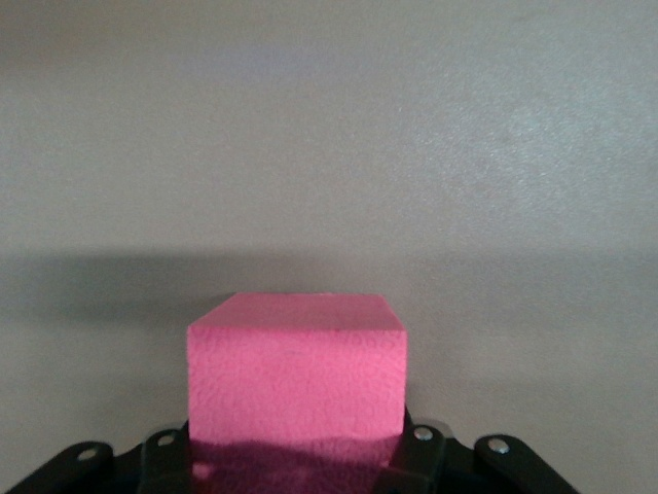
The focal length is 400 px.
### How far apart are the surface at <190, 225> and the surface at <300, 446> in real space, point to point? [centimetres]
10.2 centimetres

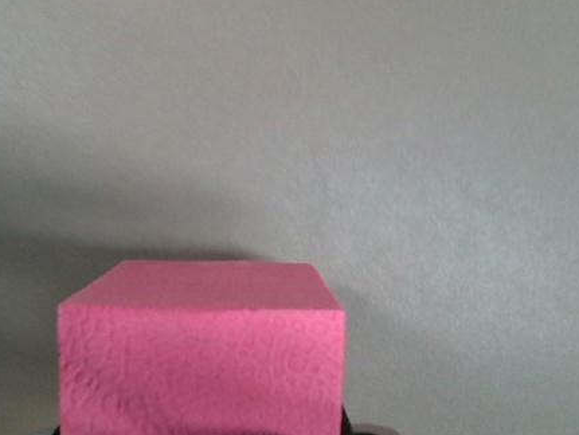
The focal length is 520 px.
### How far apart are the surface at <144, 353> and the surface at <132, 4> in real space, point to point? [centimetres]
14.4 centimetres

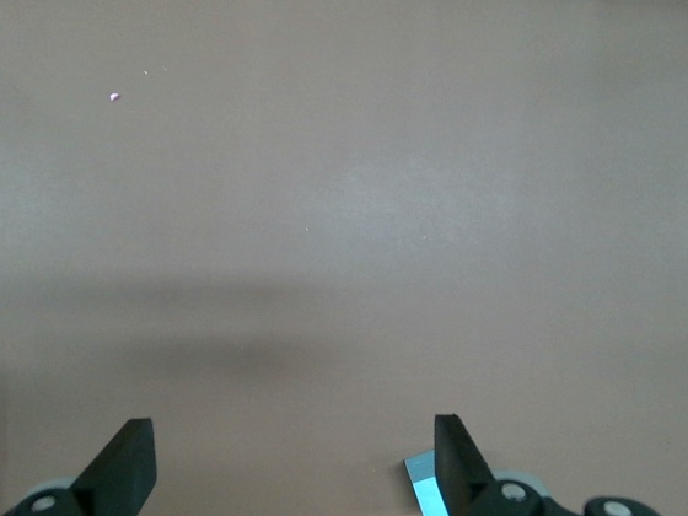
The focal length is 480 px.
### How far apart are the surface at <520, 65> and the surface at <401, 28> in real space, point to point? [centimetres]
14.5 centimetres

